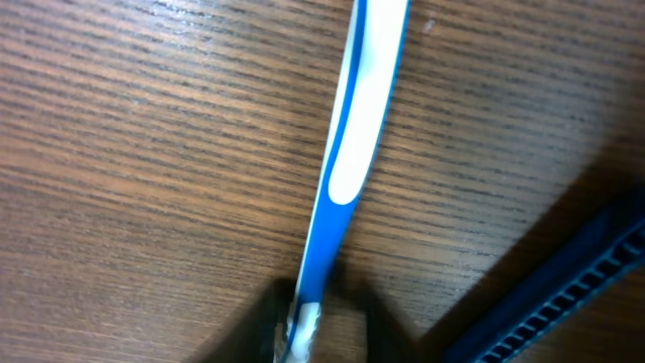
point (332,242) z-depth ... 8 cm
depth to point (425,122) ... 7 cm
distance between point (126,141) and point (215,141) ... 2 cm
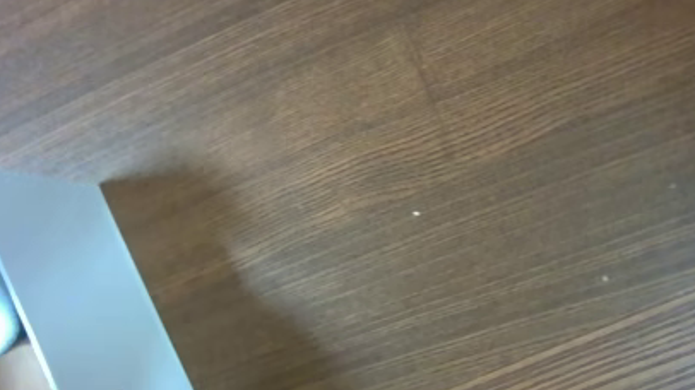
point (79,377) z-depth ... 29 cm
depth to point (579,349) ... 31 cm
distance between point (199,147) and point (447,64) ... 17 cm
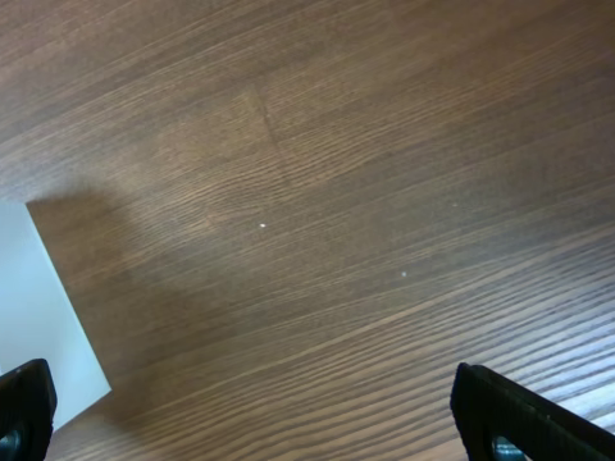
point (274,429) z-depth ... 34 cm
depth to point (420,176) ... 34 cm
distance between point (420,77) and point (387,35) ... 4 cm
